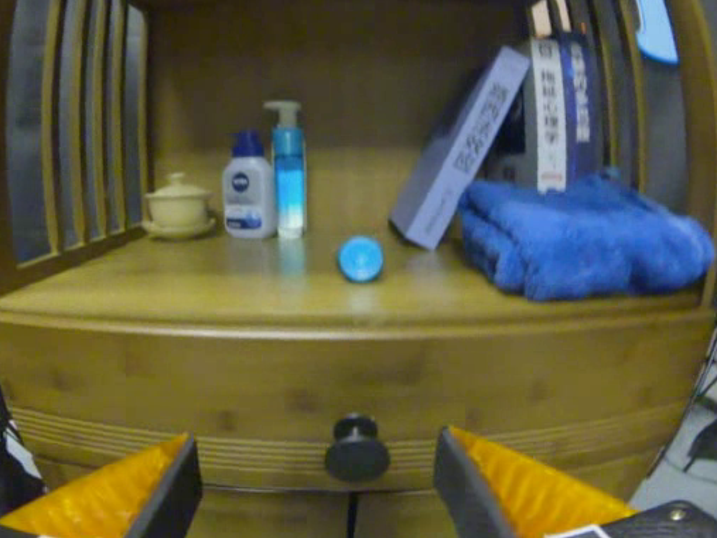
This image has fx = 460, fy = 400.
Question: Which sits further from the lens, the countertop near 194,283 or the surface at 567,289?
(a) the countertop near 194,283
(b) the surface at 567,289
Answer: a

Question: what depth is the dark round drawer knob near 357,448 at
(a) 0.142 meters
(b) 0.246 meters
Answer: b

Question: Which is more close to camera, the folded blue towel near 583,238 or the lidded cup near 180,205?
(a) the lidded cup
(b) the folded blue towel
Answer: b

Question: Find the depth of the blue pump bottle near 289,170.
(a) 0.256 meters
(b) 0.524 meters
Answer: b

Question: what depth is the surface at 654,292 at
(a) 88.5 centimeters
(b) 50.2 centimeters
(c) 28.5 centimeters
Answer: c

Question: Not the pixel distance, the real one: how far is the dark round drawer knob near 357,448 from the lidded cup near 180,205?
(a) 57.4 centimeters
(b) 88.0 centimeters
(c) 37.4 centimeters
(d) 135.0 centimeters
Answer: c

